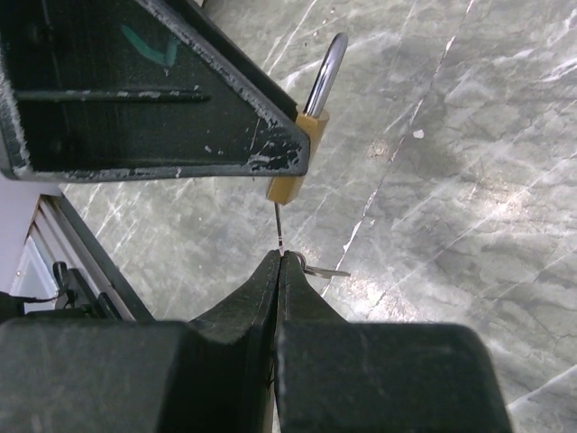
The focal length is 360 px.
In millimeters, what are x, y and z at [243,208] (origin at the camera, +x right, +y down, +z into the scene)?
(-43, -5, 300)

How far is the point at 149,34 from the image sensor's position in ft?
0.322

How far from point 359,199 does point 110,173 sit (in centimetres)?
16.4

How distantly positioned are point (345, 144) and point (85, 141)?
17.3 centimetres

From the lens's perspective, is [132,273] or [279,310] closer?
[279,310]

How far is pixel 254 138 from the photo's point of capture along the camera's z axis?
0.106m

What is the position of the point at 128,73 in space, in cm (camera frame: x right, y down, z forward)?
(-4.8, -4.1, 10.1)

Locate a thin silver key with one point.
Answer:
(279, 226)

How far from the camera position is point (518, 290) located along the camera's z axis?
0.175m

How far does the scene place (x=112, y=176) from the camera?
0.103 metres

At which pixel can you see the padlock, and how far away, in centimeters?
[290,185], 11.9 centimeters

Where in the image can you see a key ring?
(321, 271)

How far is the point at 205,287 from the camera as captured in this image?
0.317 m

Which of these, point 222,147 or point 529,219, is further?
point 529,219

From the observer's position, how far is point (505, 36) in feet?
0.636

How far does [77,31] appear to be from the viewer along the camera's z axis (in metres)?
0.098

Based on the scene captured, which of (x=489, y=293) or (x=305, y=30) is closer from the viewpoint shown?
(x=489, y=293)

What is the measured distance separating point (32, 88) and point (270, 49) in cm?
24.3

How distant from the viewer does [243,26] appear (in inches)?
13.07

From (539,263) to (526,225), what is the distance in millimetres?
20
